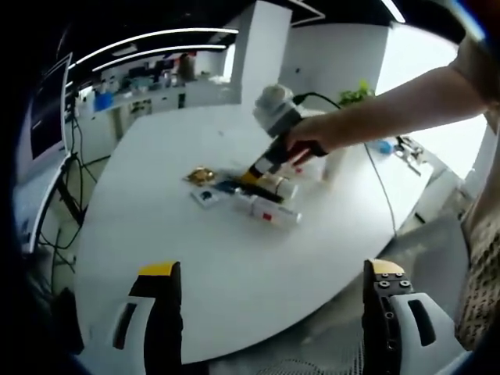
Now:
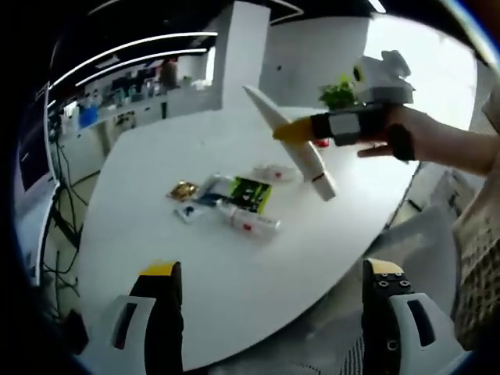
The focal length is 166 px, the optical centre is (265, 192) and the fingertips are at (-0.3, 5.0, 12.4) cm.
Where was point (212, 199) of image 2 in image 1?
[231, 187]
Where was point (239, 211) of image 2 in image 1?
[259, 199]
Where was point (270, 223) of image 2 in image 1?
[291, 214]
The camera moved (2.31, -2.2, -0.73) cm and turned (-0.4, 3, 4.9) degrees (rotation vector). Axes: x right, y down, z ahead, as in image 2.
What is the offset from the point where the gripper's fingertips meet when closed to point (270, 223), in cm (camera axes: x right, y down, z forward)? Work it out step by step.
In image 1: (291, 214)
Lens distortion: small
Without the rotation = (291, 214) rotated by (0.4, -3, -4.9) degrees = (284, 211)
Shift in x = 284 - 270 = 14 px
Pixels from centre = 284 - 265 = 19 px
Depth = (focal length * move right - pixels from centre * move ahead) / shift = (166 * 2.31 - 19 * (-0.73)) / 14 = (383.46 - (-13.87)) / 14 = 397.33 / 14 = 28.4 cm
Right of the camera = (x - centre x) * depth / focal length = (270 - 265) * 28.4 / 166 = 0.9 cm
Down from the camera = (y - centre y) * depth / focal length = (223 - 192) * 28.4 / 166 = 5.3 cm
From the fingertips = (right, down, depth) - fingertips = (0.9, 5.3, 28.4) - (-0.3, 5.0, 12.4) = (1.2, 0.3, 16.0) cm
Is that point where the fingertips would close? no
